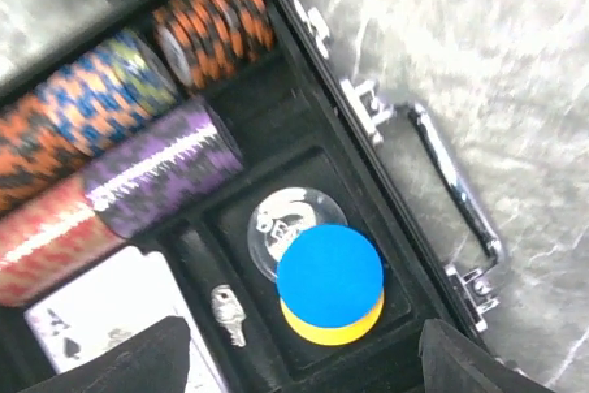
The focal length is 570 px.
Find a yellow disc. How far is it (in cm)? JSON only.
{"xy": [338, 336], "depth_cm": 27.5}
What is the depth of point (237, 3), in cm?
24.6
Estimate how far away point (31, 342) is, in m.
0.277
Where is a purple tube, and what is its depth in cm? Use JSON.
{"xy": [177, 160], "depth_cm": 24.9}
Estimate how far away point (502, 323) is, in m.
0.282
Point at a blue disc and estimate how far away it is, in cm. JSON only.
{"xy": [330, 264], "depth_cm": 26.3}
